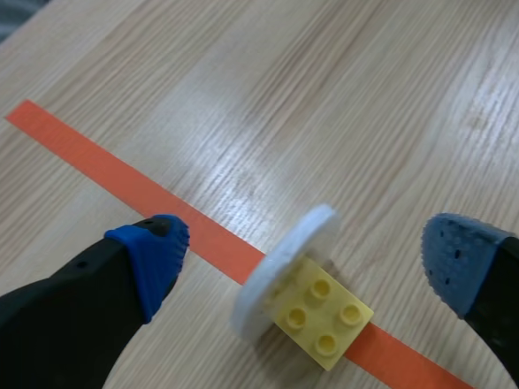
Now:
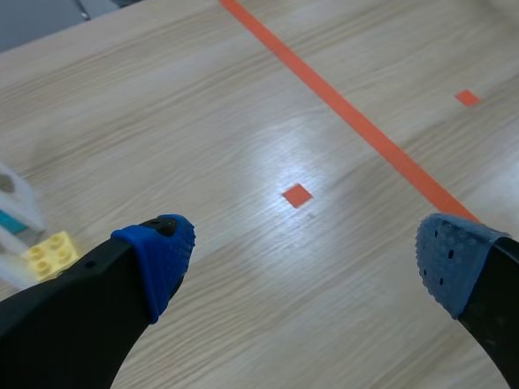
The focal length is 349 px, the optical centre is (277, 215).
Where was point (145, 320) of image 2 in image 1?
on the gripper
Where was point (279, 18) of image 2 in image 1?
[160, 146]
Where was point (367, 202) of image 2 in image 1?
out of view
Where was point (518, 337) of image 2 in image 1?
on the gripper
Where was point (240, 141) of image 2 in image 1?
out of view
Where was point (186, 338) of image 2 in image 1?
out of view
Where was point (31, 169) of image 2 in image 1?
out of view
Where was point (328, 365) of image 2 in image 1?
out of view
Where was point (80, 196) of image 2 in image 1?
out of view
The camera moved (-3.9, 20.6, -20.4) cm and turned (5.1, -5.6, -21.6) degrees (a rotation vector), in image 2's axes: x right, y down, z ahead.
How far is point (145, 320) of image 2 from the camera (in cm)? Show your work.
Same point in image 1: it moves with the camera, so can't triangulate
Depth by eye ≈ 10.0 cm
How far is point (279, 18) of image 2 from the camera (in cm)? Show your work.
Same point in image 1: (160, 146)
Lens distortion: small
With the camera's turn undone = (160, 146) rotated by (-5.1, 5.6, 21.6) degrees = (224, 148)
Parallax in y = 148 − 18 = 130 px
Pixels from centre = 148 − 215 = -67 px
Depth = (focal length × move down − pixels from centre × move ahead) ÷ parallax = (349 × 20.6 − (-67) × (-20.4)) ÷ 130 = (7189.4 − 1366.8) ÷ 130 = 5822.6 ÷ 130 = 44.8 cm
